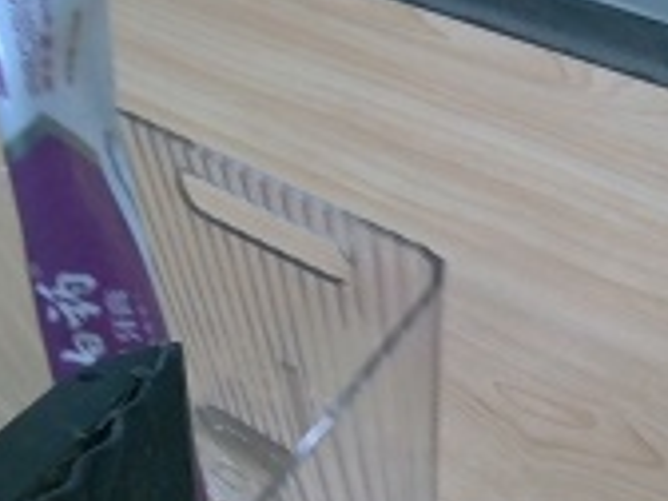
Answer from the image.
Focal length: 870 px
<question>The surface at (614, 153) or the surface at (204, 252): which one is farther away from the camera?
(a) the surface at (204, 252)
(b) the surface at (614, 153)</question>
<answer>b</answer>
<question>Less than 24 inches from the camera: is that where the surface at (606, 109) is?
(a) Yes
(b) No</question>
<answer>a</answer>
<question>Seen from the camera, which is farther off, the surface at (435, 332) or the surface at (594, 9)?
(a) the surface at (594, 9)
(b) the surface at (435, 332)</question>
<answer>a</answer>
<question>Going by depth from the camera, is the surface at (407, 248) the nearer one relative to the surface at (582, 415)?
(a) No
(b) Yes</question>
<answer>b</answer>
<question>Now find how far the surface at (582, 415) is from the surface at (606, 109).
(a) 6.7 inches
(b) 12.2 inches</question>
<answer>a</answer>
